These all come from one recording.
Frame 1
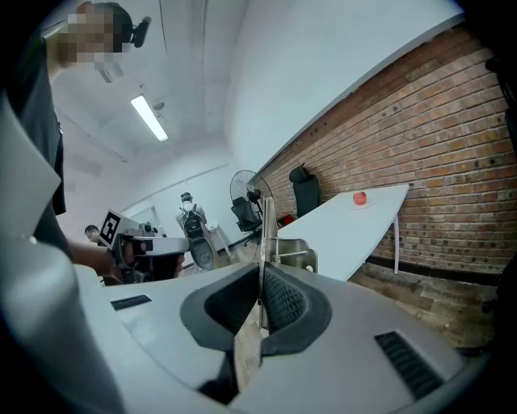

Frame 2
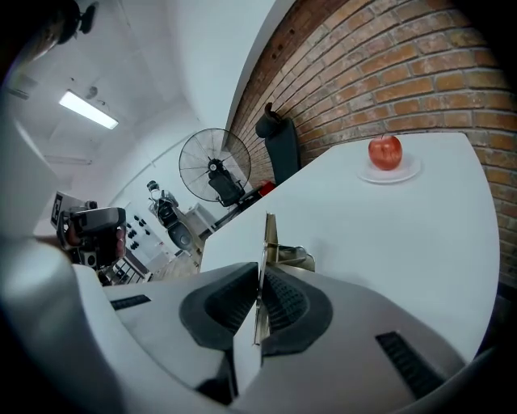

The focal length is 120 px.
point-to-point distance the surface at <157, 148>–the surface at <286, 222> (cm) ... 339
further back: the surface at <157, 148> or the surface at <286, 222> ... surface at <157, 148>
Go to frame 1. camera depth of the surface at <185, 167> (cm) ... 298
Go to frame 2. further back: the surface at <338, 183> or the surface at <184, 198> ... surface at <184, 198>
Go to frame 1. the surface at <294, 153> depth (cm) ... 137
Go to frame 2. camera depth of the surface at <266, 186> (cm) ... 148
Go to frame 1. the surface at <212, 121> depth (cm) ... 267
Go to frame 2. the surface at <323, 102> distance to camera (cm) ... 47
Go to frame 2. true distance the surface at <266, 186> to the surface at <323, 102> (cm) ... 107
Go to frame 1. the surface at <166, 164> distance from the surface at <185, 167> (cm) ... 59
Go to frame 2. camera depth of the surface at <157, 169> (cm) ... 232
